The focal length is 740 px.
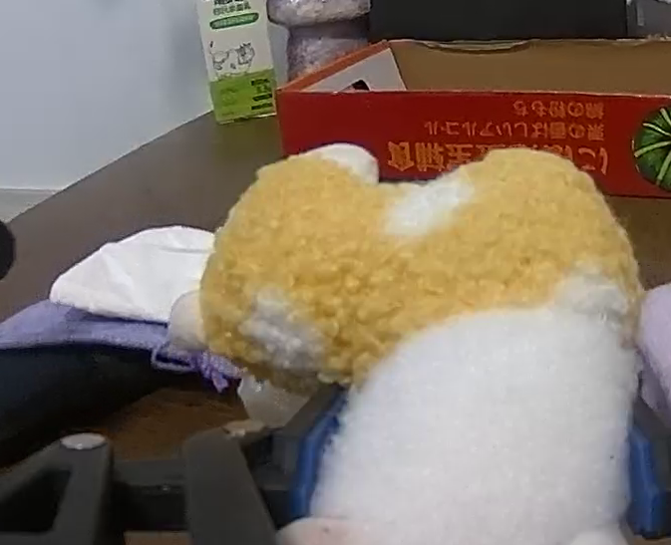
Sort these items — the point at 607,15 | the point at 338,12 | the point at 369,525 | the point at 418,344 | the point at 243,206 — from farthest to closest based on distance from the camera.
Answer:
the point at 338,12 → the point at 607,15 → the point at 243,206 → the point at 418,344 → the point at 369,525

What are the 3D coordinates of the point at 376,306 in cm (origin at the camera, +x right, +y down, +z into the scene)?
(0.7, 0.6, 13.0)

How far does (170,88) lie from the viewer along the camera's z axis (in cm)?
100.2

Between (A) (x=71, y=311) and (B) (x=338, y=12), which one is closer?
(A) (x=71, y=311)

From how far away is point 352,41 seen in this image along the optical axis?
0.757m

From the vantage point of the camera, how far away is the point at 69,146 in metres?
1.133

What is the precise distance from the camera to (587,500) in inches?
3.74

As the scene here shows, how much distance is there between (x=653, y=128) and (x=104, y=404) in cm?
35.5

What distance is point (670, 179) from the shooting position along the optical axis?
0.439 meters

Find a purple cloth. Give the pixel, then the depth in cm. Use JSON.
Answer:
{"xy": [78, 329], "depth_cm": 31.6}

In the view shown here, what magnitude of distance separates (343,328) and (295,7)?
0.663m

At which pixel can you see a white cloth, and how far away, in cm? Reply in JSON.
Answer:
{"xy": [131, 271], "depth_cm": 33.4}

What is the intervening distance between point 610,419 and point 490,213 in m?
0.044

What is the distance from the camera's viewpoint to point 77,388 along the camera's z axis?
302 mm

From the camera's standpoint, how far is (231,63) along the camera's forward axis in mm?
756

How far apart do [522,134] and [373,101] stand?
10.6 cm

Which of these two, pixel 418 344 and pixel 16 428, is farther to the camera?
pixel 16 428

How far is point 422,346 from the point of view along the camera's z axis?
4.74 inches

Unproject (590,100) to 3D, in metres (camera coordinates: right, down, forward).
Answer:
(0.159, -0.108, 0.437)

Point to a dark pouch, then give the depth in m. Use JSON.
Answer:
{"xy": [54, 401], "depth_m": 0.297}
